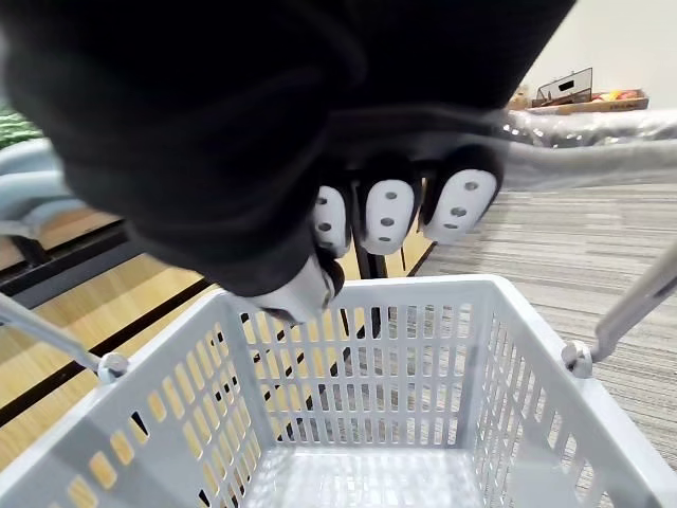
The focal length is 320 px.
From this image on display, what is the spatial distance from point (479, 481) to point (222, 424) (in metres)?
0.242

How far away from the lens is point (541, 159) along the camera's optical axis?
72mm

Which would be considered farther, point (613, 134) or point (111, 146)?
point (613, 134)

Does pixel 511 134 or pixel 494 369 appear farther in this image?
pixel 494 369

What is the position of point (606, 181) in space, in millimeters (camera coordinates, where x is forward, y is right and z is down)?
(74, 65, -20)

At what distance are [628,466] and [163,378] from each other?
24.3 cm

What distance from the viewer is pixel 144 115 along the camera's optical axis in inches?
1.76

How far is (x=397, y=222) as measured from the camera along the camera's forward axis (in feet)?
0.291

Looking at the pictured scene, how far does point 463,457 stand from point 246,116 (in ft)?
1.221

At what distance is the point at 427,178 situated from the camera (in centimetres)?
8.6

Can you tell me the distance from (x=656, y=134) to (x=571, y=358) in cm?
10.5

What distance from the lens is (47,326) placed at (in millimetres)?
163

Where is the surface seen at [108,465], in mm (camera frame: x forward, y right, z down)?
(166, -116, 104)

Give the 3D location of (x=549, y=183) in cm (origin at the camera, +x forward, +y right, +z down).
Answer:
(7.7, 5.3, -2.0)

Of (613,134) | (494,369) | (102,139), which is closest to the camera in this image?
(102,139)

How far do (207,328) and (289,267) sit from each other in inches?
8.76

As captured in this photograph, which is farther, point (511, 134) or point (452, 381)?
point (452, 381)

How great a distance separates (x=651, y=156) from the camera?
6.8 centimetres

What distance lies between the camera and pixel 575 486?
0.427 feet

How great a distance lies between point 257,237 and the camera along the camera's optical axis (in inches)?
2.60

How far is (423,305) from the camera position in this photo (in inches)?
11.10

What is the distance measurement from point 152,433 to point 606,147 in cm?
25.7

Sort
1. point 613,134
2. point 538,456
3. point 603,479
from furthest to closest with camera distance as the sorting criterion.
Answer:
point 538,456 → point 603,479 → point 613,134
